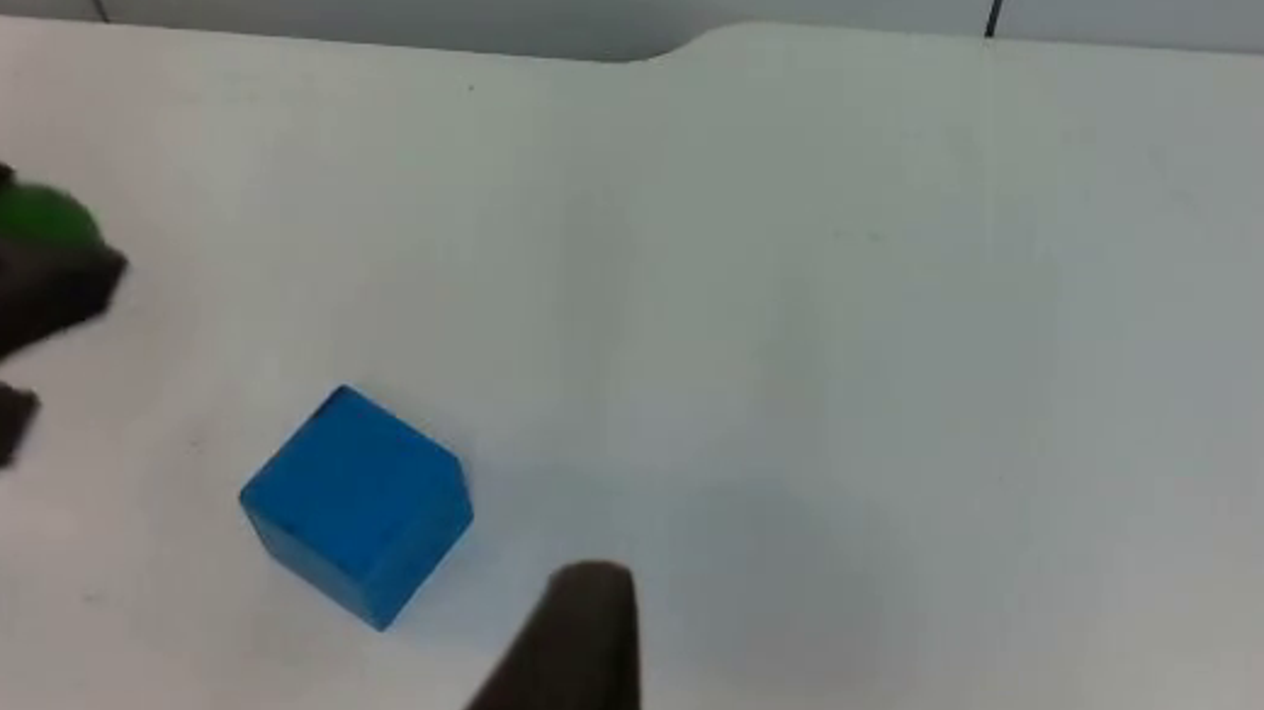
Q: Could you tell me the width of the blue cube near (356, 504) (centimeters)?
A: roughly 6.6 centimeters
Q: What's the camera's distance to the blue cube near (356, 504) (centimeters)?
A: About 46.7 centimeters.
